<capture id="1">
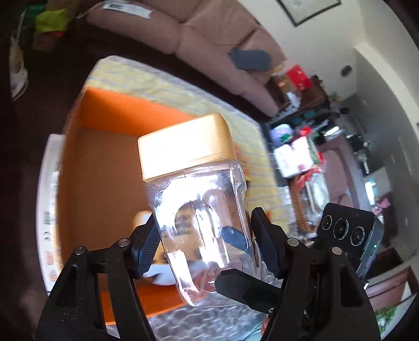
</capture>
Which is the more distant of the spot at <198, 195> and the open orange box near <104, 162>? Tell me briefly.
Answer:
Looks like the open orange box near <104, 162>.
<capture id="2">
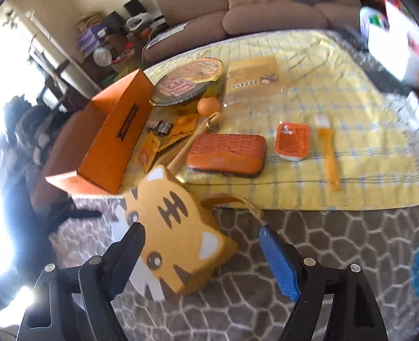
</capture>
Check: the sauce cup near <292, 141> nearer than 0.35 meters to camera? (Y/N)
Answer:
Y
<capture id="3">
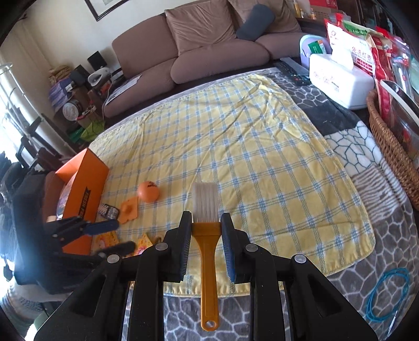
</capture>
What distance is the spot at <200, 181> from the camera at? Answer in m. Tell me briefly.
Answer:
I'd say 0.271 meters.
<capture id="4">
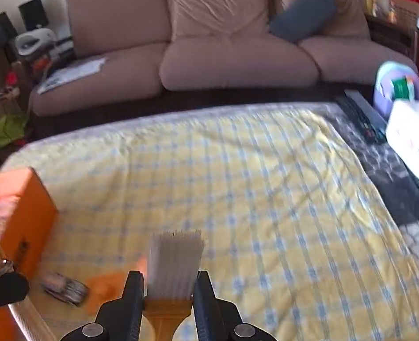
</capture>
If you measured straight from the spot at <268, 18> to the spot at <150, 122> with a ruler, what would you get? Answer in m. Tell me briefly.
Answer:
Around 1.118 meters, point to point.
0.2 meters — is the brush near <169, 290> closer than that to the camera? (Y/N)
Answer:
Y
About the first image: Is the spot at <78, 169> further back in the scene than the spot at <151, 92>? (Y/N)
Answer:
N
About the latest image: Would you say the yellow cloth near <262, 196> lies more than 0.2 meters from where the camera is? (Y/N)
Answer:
Y
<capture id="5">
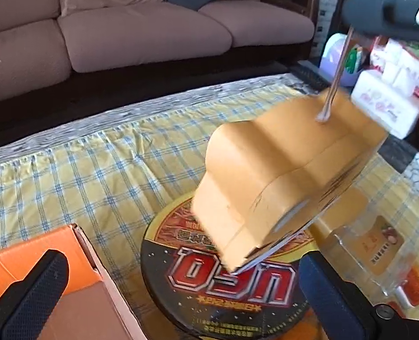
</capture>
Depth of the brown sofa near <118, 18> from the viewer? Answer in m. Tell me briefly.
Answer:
Approximately 0.883 meters.
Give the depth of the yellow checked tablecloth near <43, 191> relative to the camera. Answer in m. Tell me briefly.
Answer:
The camera is 0.300 meters from the yellow checked tablecloth near <43, 191>.
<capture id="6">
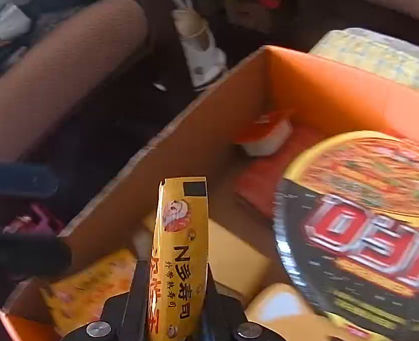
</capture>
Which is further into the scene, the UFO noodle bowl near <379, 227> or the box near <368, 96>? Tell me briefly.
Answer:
The box is deeper.
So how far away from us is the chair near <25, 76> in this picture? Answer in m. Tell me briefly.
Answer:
0.529 meters.
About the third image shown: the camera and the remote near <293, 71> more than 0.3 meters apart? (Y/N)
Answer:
Y
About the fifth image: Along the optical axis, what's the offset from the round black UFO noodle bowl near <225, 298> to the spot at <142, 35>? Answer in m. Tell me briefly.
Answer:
Around 0.636 meters deeper.
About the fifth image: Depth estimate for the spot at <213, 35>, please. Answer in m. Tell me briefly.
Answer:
Maybe 0.967 meters.
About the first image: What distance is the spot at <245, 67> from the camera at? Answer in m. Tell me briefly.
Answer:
It's roughly 1.267 meters from the lens.
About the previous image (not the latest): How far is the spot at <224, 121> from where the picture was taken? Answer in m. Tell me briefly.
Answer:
The spot at <224, 121> sits about 0.448 meters away.
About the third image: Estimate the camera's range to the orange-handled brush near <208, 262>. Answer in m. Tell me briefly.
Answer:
Close to 0.089 meters.
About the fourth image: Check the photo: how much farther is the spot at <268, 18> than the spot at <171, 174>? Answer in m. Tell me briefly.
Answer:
It's 0.862 meters farther away.
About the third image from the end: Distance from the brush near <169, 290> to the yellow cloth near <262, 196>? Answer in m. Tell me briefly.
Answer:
I get 0.297 meters.
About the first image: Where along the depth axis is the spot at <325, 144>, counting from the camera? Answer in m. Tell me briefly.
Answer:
Its depth is about 1.837 meters.
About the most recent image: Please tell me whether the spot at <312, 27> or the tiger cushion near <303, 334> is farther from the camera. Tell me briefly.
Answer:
The spot at <312, 27> is the farther one.
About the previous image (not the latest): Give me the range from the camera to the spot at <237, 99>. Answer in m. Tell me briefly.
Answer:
Maybe 0.508 meters.
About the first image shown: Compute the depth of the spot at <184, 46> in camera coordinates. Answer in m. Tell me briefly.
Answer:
The depth is 0.754 meters.
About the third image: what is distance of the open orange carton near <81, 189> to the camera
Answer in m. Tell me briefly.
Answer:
Around 0.280 meters.
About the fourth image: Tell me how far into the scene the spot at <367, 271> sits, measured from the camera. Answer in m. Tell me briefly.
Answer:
It's 0.269 meters away.
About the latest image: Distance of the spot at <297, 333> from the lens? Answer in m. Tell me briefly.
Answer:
Maybe 0.147 meters.
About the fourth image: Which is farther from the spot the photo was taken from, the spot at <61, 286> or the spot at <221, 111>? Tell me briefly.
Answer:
The spot at <221, 111>, it's more distant.
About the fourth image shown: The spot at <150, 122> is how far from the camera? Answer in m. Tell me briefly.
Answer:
0.587 meters from the camera.
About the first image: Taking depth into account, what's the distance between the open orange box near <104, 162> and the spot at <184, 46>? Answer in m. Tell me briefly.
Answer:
Around 0.884 meters, point to point.
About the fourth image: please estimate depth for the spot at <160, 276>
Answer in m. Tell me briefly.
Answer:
0.097 meters, roughly.
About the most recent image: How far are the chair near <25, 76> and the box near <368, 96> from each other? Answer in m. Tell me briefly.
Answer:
roughly 0.598 meters
